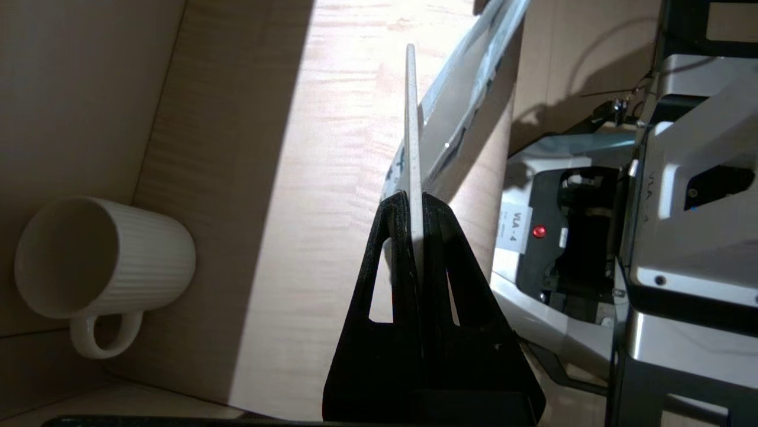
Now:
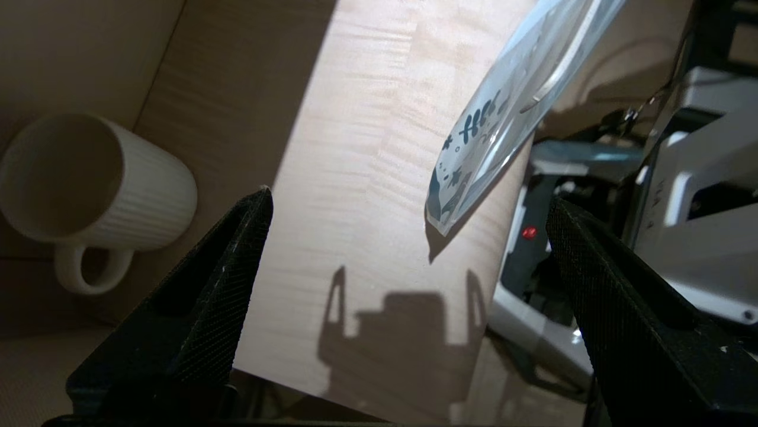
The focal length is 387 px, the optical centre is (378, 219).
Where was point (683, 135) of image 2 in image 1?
[668, 125]
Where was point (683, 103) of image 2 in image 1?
[665, 90]
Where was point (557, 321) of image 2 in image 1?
[580, 318]
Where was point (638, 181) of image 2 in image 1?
[631, 174]
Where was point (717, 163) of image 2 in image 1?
[700, 152]
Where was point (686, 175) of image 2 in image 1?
[673, 166]
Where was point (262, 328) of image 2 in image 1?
[267, 370]
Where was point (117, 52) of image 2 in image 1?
[109, 132]
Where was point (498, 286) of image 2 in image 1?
[514, 288]
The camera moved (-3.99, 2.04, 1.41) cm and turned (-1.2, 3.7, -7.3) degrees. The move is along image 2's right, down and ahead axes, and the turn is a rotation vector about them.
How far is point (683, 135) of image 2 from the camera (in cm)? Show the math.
In image 1: (668, 125)
Lens distortion: small
With the camera's turn undone = (668, 125) rotated by (1.2, -3.7, 7.3) degrees = (641, 155)
Parallax in x = 641 − 683 = -42 px
Pixels from centre = 641 − 378 = 263 px
Depth = (focal length × move right − pixels from centre × move ahead) / parallax = (387 × (-3.99) − 263 × 1.41) / (-42) = (-1544.13 − 370.83) / (-42) = -1914.96 / (-42) = 45.6 cm
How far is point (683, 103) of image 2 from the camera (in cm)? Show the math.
In image 1: (665, 90)
Lens distortion: small
With the camera's turn undone = (665, 90) rotated by (1.2, -3.7, 7.3) degrees = (643, 122)
Parallax in x = 643 − 683 = -40 px
Pixels from centre = 643 − 378 = 265 px
Depth = (focal length × move right − pixels from centre × move ahead) / parallax = (387 × (-3.99) − 265 × 1.41) / (-40) = (-1544.13 − 373.65) / (-40) = -1917.78 / (-40) = 47.9 cm
